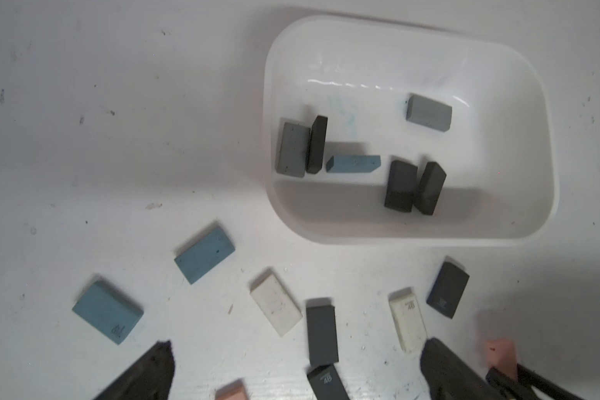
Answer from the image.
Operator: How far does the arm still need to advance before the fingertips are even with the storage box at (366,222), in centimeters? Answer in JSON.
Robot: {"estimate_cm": 15.4}
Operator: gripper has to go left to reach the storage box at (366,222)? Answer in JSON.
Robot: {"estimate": false}
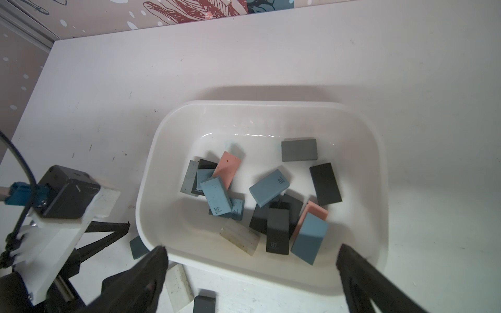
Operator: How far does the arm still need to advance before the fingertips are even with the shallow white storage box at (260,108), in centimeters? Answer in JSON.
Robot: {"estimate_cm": 14.4}
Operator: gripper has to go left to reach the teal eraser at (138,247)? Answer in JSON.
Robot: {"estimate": true}
